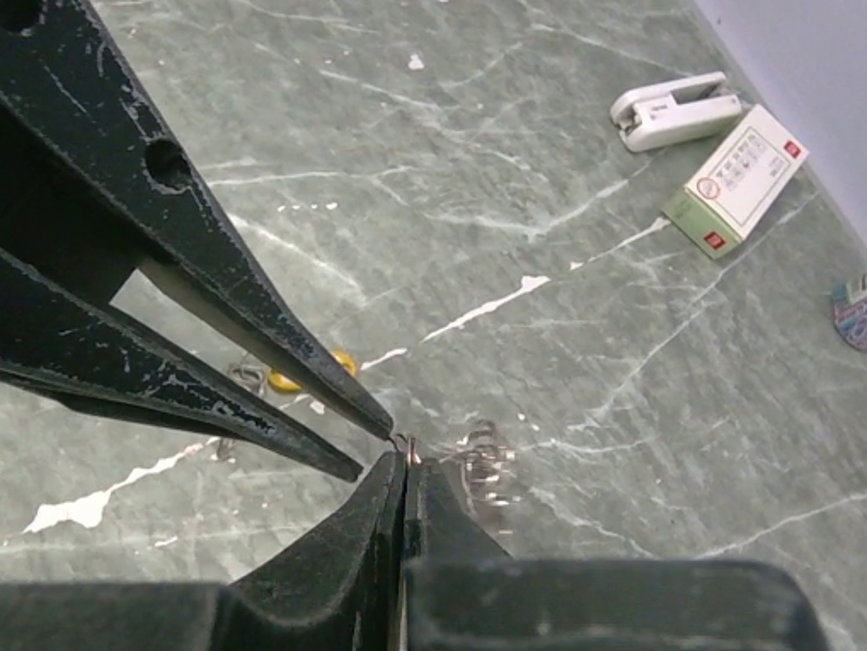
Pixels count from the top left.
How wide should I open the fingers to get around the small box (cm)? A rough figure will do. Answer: About 5 cm.
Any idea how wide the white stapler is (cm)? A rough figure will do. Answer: About 4 cm.
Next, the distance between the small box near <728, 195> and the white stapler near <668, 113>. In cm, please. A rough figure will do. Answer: About 8 cm.
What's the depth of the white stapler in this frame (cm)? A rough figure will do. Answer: About 48 cm.
